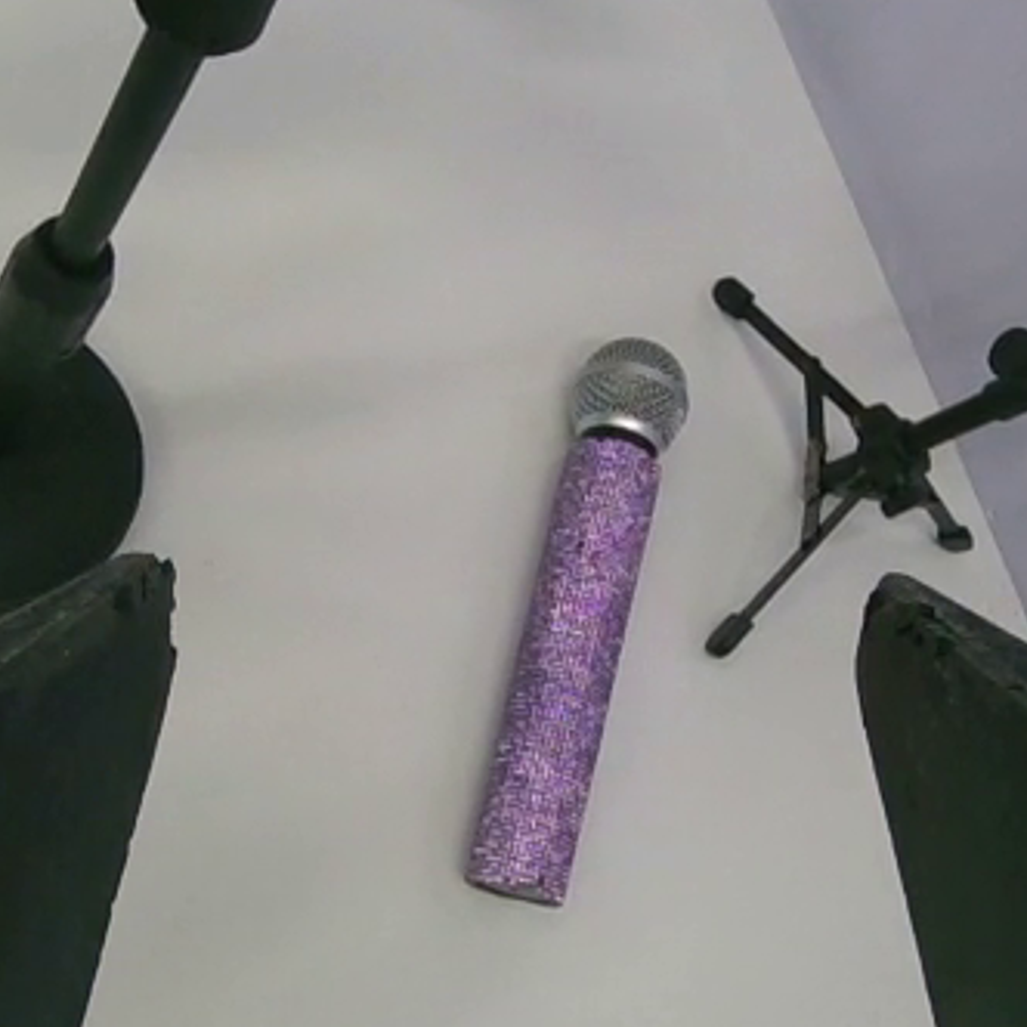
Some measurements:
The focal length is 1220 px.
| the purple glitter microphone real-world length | 23.2 cm. |
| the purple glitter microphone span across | 3.7 cm. |
